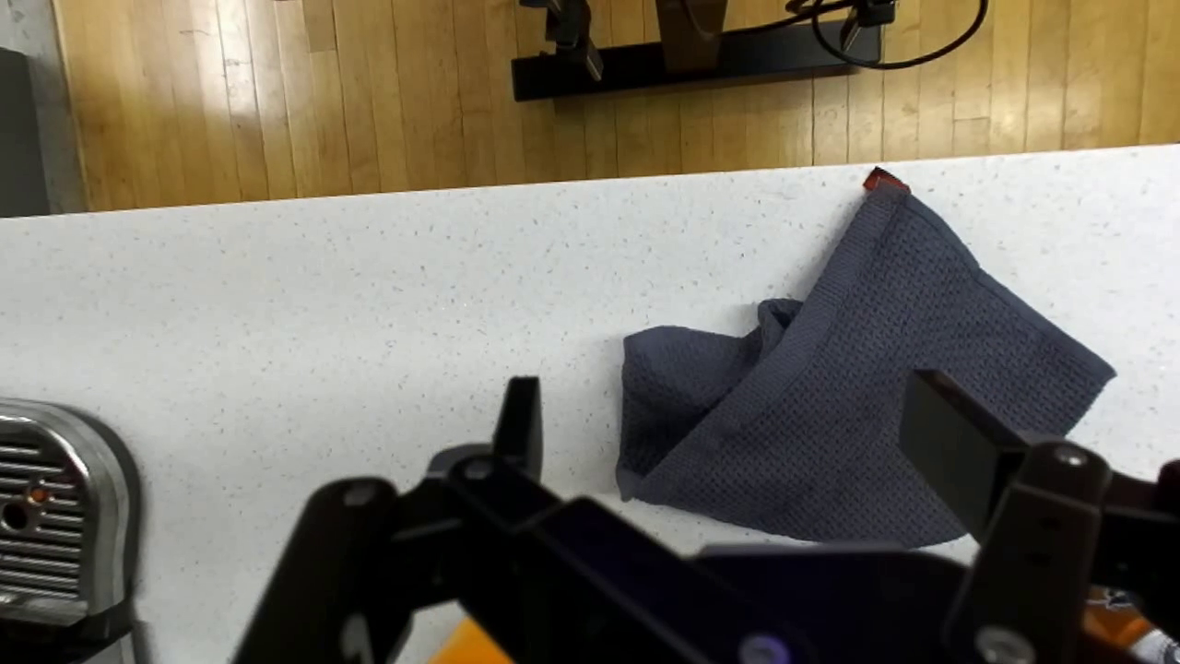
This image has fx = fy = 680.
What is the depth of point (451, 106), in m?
1.366
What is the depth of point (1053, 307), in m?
0.381
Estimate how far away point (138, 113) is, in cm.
145.0
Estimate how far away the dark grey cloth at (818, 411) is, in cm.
36.6
